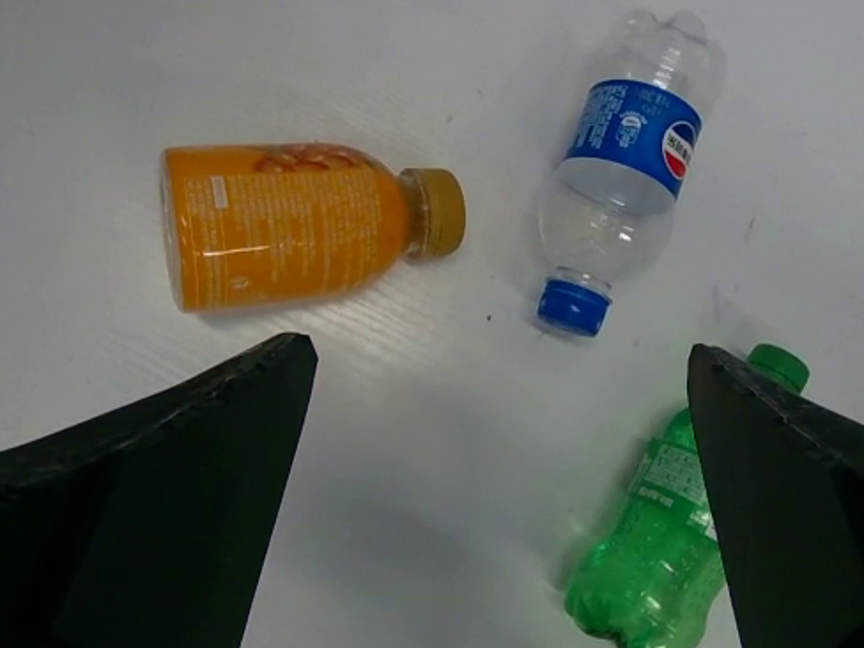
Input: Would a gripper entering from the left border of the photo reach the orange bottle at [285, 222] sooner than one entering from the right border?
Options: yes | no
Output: yes
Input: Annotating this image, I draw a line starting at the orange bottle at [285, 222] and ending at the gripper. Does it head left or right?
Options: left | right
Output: right
